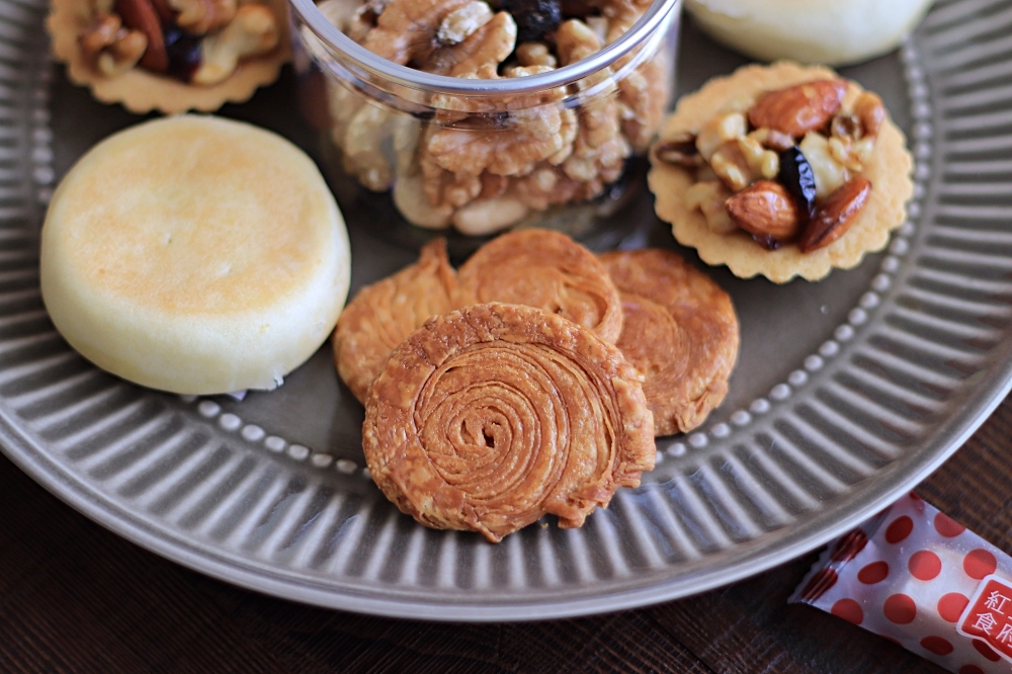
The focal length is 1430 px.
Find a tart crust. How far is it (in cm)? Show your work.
Position in the image: (741, 243)
Edge pixels: (652, 156), (905, 213)
Span in pixels = sqrt((905 - 652)**2 + (213 - 156)**2) = 259 px
Physical span ~ 5.8 cm
Depth = focal length * physical span / span in pixels = 1430 * 5.8 / 259 = 32.0 cm
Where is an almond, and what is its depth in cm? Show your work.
Position in the image: (798, 107)
Edge pixels: (749, 120), (846, 92)
Span in pixels = sqrt((846 - 749)**2 + (120 - 92)**2) = 101 px
Physical span ~ 2.2 cm
Depth = focal length * physical span / span in pixels = 1430 * 2.2 / 101 = 31.1 cm
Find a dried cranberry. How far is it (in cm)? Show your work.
Position in the image: (798, 180)
Edge pixels: (788, 149), (810, 217)
Span in pixels = sqrt((810 - 788)**2 + (217 - 149)**2) = 71 px
Physical span ~ 1.5 cm
Depth = focal length * physical span / span in pixels = 1430 * 1.5 / 71 = 30.2 cm
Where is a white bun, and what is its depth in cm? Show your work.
Position in the image: (195, 255)
Edge pixels: (44, 243), (350, 267)
Span in pixels = sqrt((350 - 44)**2 + (267 - 243)**2) = 307 px
Physical span ~ 6.6 cm
Depth = focal length * physical span / span in pixels = 1430 * 6.6 / 307 = 30.7 cm
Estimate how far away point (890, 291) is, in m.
0.329
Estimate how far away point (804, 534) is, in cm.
28.9
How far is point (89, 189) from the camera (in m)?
0.312
